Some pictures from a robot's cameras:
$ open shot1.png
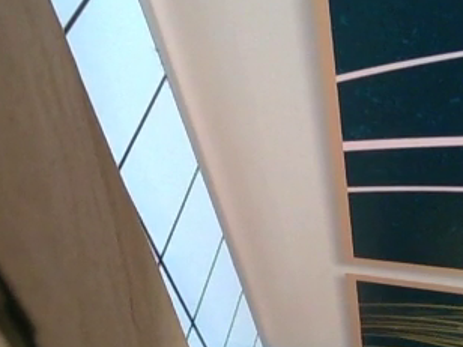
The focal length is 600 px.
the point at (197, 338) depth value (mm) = 540
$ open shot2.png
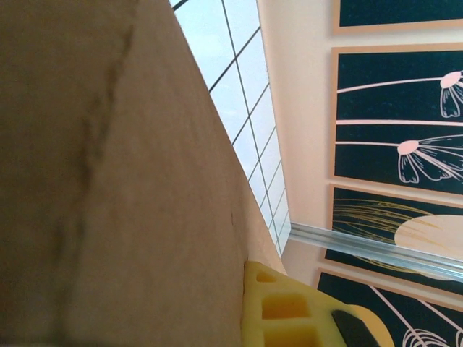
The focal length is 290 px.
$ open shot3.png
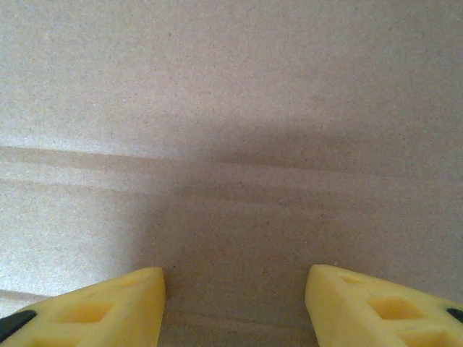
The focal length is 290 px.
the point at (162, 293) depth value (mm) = 92
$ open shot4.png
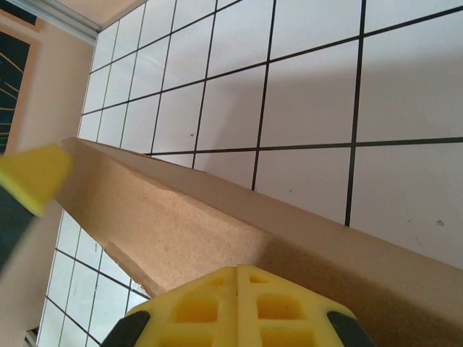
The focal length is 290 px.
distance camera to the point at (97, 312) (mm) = 459
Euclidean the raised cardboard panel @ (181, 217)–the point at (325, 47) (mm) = 234
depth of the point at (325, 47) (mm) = 275
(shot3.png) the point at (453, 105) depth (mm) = 88
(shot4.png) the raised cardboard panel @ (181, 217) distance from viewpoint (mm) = 130
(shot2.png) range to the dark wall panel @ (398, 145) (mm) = 554
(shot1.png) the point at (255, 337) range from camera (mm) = 725
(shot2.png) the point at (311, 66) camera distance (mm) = 502
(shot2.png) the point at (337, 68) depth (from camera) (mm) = 489
